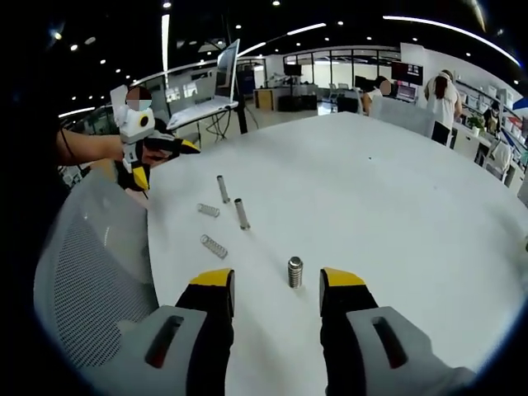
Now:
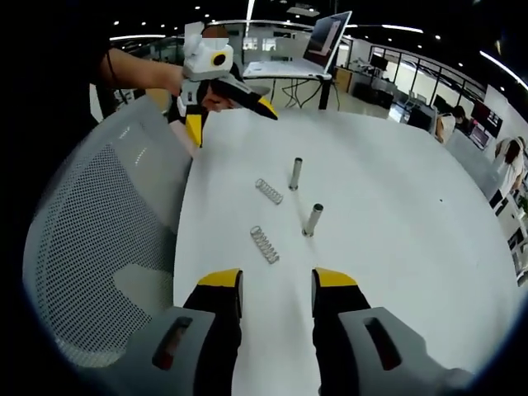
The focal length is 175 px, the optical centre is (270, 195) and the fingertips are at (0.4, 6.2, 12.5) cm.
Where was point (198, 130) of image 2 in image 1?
[143, 177]
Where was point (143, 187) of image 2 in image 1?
[115, 249]
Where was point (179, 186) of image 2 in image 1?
[142, 241]
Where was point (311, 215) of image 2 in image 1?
[237, 210]
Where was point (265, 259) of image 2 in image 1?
[217, 257]
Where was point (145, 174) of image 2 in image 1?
[113, 236]
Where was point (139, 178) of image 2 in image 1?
[108, 242]
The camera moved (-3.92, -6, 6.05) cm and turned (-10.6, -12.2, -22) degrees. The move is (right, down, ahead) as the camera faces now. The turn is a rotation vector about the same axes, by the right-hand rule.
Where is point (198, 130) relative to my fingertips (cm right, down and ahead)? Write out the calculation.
Same point in image 1: (143, 177)
Lens distortion: too large to triangulate
Depth ≈ 21.6 cm
Right of the camera ≈ -10.0 cm
Down from the camera ≈ -9.0 cm
From the fingertips = (right, down, depth) - fingertips = (-10.0, -9.0, 21.6) - (0.4, 6.2, 12.5) = (-10.4, -15.2, 9.1) cm
Between the fingers? no
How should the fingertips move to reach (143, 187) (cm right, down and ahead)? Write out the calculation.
Same point in image 1: (115, 249)
Lens distortion: too large to triangulate
Depth ≈ 21.0 cm
Right of the camera ≈ -18.8 cm
Down from the camera ≈ -1.2 cm
From the fingertips = (right, down, depth) - fingertips = (-18.8, -1.2, 21.0) - (0.4, 6.2, 12.5) = (-19.2, -7.4, 8.5) cm
Between the fingers? no
